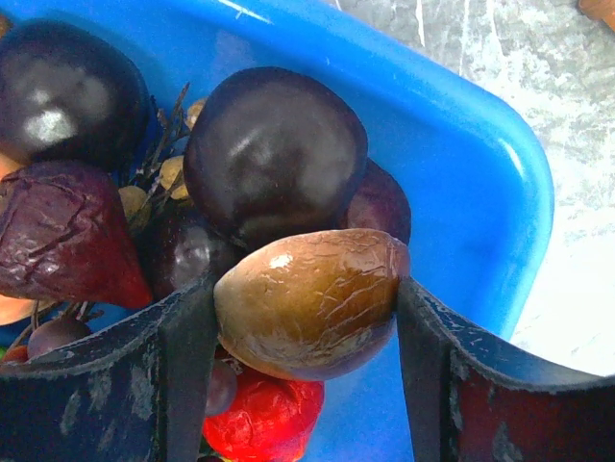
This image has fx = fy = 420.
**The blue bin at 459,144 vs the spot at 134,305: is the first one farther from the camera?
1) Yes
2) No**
2

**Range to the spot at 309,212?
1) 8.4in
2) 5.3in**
2

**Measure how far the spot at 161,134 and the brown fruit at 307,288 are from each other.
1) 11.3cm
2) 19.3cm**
1

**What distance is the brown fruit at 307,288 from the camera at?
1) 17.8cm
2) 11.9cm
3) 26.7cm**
2

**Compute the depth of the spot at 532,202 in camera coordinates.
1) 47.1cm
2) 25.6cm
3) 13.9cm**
3

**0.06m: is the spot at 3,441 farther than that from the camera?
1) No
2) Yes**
1

